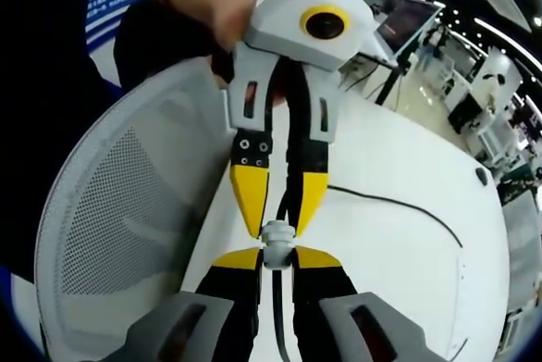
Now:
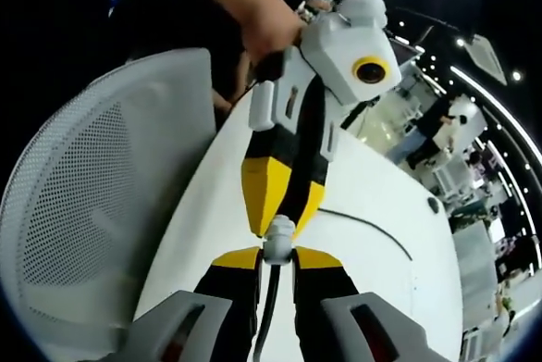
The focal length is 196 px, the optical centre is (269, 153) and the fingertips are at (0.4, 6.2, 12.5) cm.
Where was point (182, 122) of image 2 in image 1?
[203, 127]
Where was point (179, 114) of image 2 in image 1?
[197, 119]
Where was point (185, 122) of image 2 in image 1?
[206, 126]
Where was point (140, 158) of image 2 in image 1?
[165, 171]
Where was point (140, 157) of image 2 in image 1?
[165, 170]
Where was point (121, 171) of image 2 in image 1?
[148, 187]
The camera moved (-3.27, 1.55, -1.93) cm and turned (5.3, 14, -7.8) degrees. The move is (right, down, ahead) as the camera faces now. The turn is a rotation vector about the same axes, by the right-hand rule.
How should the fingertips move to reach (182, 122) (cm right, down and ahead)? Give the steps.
Same point in image 1: (203, 127)
Lens distortion: too large to triangulate
Depth by eye ≈ 28.7 cm
Right of the camera ≈ -13.8 cm
Down from the camera ≈ -4.8 cm
Offset = (right, down, depth) − fingertips = (-13.8, -4.8, 28.7) − (0.4, 6.2, 12.5) = (-14.2, -11.0, 16.2) cm
Is that point where the fingertips would close? no
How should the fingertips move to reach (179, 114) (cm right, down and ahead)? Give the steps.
Same point in image 1: (197, 119)
Lens distortion: too large to triangulate
Depth by eye ≈ 27.5 cm
Right of the camera ≈ -13.8 cm
Down from the camera ≈ -6.0 cm
Offset = (right, down, depth) − fingertips = (-13.8, -6.0, 27.5) − (0.4, 6.2, 12.5) = (-14.2, -12.2, 15.0) cm
Is that point where the fingertips would close? no
